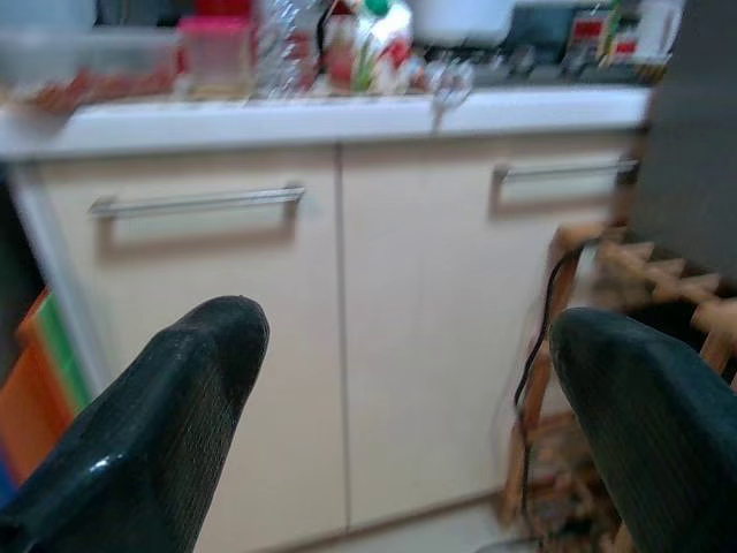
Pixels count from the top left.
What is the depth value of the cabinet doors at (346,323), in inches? 24.0
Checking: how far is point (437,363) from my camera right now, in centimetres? 68.7
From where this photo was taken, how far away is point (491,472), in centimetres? 87.8
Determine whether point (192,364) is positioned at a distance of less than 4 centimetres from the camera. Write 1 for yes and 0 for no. 0
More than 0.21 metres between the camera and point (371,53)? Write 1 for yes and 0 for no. 1
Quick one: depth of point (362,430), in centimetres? 72.7
